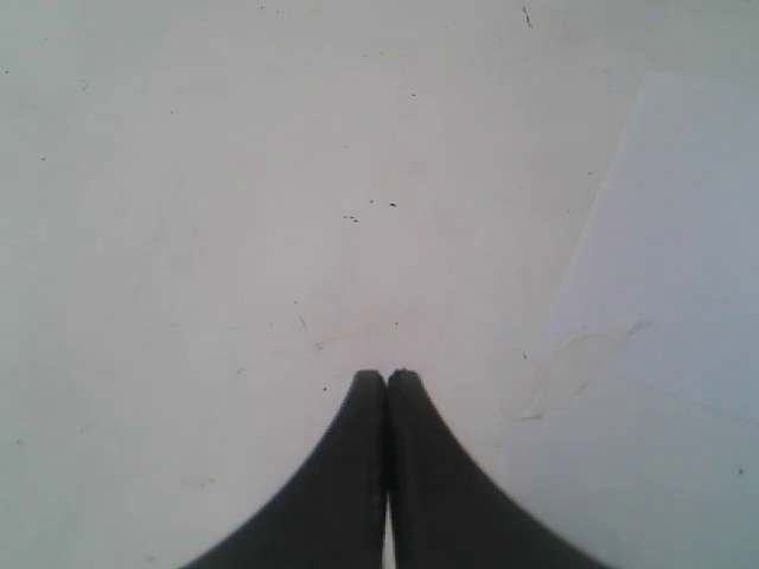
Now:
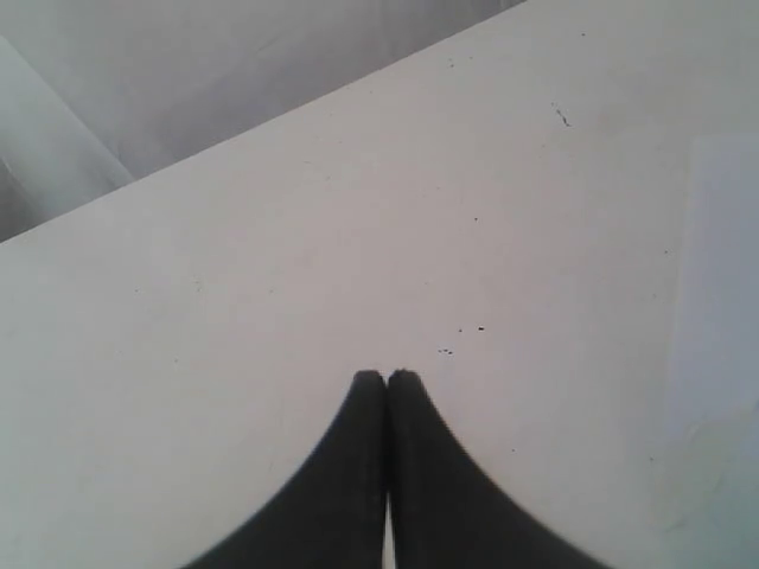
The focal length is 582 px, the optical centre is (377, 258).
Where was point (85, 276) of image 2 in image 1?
out of view
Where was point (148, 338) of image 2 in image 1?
[18, 132]
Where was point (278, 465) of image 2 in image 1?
[150, 295]
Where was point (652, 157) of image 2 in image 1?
[606, 83]
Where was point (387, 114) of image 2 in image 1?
out of view
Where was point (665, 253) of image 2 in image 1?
[593, 178]
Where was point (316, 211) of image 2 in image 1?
[244, 44]
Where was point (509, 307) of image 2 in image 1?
[431, 194]
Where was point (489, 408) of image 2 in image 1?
[388, 285]
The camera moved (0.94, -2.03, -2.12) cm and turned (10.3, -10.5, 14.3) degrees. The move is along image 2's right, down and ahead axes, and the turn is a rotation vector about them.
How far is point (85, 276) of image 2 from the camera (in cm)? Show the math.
Match in image 1: out of view, so can't triangulate
Depth ≈ 60.8 cm
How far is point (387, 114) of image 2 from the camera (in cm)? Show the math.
Match in image 1: out of view, so can't triangulate
Depth ≈ 60.2 cm
